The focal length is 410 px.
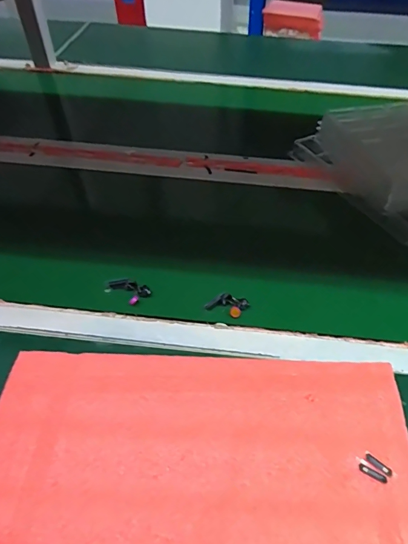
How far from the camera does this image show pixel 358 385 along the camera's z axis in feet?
1.376

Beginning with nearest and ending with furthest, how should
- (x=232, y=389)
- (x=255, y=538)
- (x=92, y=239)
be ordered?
(x=255, y=538) → (x=232, y=389) → (x=92, y=239)

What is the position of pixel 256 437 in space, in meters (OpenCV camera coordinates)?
(0.052, 0.163, 0.386)

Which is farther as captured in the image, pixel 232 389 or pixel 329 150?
pixel 329 150

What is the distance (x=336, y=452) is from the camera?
372mm

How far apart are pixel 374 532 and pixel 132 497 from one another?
0.213 m

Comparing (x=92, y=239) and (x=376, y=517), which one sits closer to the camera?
(x=376, y=517)

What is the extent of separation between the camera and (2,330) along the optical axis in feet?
1.685

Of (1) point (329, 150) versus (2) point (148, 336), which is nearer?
(2) point (148, 336)

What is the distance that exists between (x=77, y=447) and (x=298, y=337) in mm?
268

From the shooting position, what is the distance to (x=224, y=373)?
1.442 feet

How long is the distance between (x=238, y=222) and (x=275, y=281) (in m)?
1.562

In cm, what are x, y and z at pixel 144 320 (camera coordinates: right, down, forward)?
(-7.3, 6.1, 50.8)

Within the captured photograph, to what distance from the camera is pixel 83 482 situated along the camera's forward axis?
14.43 inches

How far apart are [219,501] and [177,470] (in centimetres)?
4.8

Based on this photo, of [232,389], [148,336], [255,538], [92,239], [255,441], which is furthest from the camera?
[92,239]

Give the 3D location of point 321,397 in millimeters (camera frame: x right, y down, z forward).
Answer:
(123, 133, 413)

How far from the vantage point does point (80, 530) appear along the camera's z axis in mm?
338

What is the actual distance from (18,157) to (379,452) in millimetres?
783

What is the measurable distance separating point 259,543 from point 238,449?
0.081 m

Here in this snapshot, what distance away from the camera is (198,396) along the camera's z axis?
42.2 centimetres

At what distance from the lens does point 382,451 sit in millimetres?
368

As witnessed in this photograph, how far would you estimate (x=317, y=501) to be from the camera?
13.48 inches
